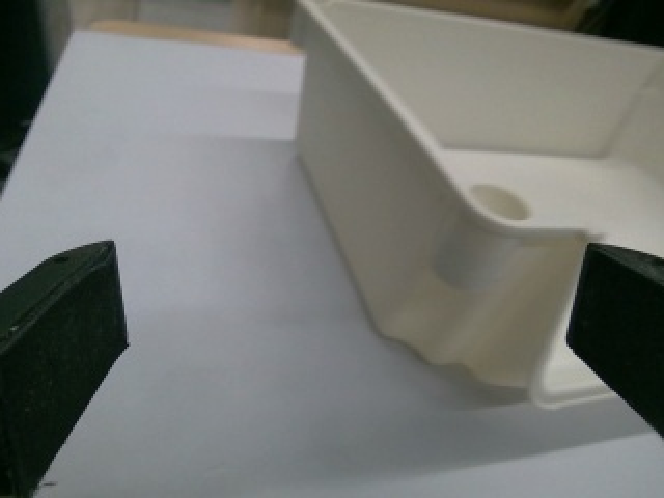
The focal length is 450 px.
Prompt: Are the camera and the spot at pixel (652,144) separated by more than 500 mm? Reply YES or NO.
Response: NO

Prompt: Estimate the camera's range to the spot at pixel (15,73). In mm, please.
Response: about 1131 mm

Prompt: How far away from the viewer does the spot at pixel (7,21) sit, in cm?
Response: about 104.6 cm

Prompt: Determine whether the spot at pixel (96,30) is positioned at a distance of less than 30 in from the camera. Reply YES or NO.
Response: YES

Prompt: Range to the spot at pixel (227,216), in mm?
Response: about 219 mm

